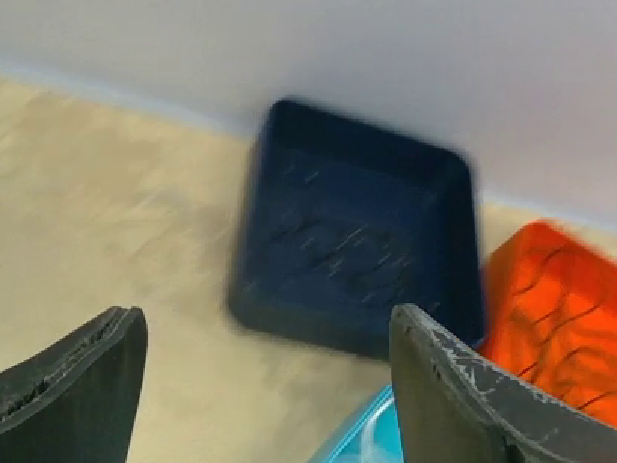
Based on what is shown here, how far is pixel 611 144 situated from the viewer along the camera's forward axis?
1.859ft

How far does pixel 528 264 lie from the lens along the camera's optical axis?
1.953ft

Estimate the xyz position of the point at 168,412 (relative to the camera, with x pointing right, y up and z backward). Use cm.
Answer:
(-9.1, -11.7, -42.1)

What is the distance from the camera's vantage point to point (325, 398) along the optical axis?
46.4 cm

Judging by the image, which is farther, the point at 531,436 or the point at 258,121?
the point at 258,121

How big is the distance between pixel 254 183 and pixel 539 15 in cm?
23.5

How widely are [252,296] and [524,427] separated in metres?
0.352

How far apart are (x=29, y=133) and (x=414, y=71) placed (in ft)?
0.986

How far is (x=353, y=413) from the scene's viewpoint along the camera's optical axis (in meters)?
0.464

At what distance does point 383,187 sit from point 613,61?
210 mm

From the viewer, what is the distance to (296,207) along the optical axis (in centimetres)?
53.9

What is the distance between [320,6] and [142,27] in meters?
0.134

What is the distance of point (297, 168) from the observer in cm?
56.1

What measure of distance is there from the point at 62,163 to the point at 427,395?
0.436 meters

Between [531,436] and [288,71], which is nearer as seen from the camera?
[531,436]

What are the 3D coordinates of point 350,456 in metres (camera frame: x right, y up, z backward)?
(0.028, -0.150, -0.439)

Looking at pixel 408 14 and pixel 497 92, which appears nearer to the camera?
pixel 408 14

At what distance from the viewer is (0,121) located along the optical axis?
48.6 cm

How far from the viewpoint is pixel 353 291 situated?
0.517m

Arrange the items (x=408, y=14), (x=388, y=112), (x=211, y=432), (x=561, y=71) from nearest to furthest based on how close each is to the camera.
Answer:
(x=211, y=432), (x=408, y=14), (x=561, y=71), (x=388, y=112)

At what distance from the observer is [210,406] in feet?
1.420

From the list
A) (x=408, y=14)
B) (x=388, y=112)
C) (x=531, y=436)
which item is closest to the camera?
(x=531, y=436)

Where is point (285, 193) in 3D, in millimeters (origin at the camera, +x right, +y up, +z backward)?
(-19, 32, -543)
